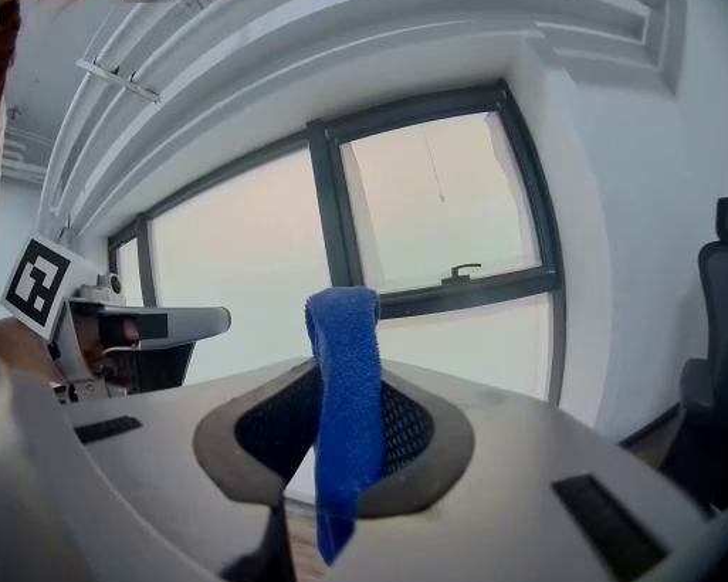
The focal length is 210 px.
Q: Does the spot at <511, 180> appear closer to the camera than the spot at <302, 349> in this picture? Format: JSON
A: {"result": true}
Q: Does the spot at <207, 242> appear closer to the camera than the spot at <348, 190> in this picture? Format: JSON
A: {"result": false}
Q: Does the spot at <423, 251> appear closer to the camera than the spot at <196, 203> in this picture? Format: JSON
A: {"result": true}
